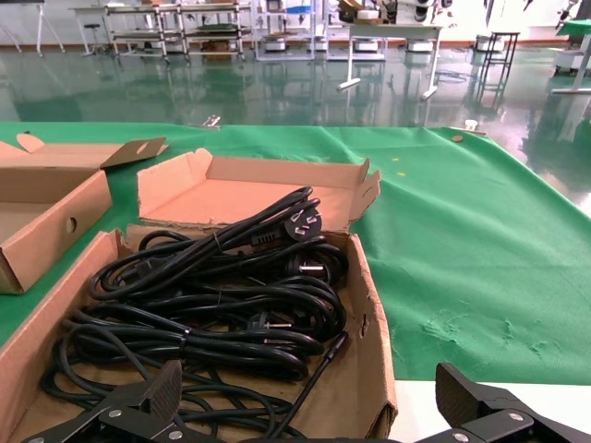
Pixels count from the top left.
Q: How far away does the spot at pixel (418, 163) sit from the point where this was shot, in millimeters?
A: about 576 mm
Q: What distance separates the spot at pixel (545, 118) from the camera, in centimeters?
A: about 283 cm
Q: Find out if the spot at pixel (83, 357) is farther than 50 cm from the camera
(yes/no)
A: no
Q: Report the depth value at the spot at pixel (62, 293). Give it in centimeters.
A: about 28 cm
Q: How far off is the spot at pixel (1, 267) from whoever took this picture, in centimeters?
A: about 32 cm
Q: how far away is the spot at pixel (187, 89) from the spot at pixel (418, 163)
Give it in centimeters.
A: about 372 cm
